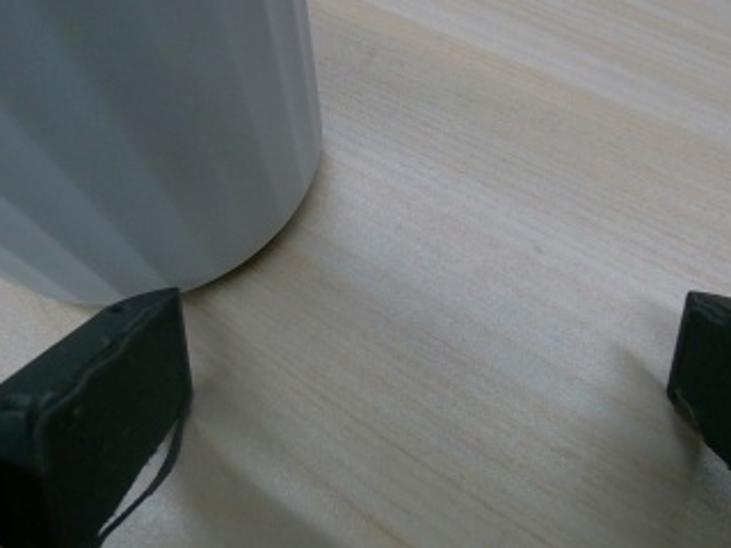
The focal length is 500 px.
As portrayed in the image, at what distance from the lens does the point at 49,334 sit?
0.10 metres

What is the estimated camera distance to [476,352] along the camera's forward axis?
0.10m

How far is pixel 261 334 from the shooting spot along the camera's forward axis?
0.337 ft

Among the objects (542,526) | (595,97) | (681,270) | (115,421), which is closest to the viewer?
(115,421)

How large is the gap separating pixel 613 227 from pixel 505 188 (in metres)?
0.03

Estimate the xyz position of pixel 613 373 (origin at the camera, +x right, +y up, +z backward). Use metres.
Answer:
(0.049, -0.020, -0.097)

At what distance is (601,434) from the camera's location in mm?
92

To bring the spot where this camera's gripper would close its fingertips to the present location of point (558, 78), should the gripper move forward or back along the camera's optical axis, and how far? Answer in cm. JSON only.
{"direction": "forward", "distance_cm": 2.1}

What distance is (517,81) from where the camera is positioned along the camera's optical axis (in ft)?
0.44

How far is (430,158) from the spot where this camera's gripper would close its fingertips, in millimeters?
37

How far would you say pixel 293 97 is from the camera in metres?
0.09

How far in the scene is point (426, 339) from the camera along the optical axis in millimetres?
101

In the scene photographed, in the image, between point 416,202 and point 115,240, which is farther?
point 416,202

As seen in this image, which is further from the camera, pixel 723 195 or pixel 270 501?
pixel 723 195

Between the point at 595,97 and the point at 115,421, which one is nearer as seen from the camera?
the point at 115,421

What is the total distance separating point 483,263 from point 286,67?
0.186ft

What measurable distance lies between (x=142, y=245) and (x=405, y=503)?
0.209ft

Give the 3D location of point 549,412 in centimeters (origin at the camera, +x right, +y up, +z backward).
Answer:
(3.5, -2.6, -9.4)

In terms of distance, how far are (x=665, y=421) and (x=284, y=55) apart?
0.314 feet

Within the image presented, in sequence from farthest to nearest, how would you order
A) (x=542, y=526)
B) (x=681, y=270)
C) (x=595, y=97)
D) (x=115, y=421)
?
(x=595, y=97) > (x=681, y=270) > (x=542, y=526) > (x=115, y=421)

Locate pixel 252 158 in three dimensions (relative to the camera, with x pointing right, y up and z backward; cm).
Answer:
(-1.9, 2.0, -8.5)

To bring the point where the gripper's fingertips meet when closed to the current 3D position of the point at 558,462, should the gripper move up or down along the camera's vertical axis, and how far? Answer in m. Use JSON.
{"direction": "down", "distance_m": 0.028}

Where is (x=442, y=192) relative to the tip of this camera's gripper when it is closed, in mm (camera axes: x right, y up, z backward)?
(5, 26, -5)

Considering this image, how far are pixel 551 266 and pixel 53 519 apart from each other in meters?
0.10

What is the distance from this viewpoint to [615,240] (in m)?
0.11

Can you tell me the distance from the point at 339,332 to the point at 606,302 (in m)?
0.06

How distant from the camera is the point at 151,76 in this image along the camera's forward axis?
6.1 cm
